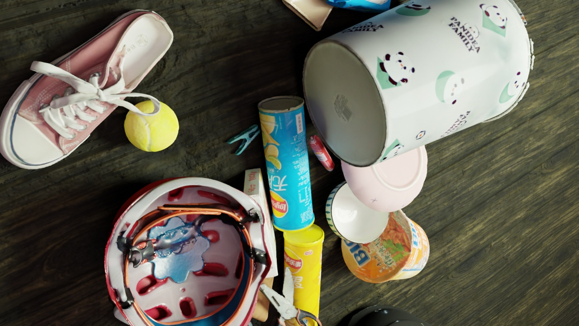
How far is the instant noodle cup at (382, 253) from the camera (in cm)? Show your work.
Opposite edges: (351, 272), (425, 232)
True size ≈ 16.3 cm
Apparent size = sqrt((425 - 351)^2 + (272 - 232)^2) = 84 px
Focal length ≈ 420 px
Distance from the camera = focal length * true size / apparent size = 420 * 16.3 / 84 = 81.5 cm
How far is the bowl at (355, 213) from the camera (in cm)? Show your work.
Opposite edges: (327, 197), (380, 234)
True size ≈ 11.8 cm
Apparent size = sqrt((380 - 327)^2 + (234 - 197)^2) = 65 px
Distance from the camera = focal length * true size / apparent size = 420 * 11.8 / 65 = 76.2 cm
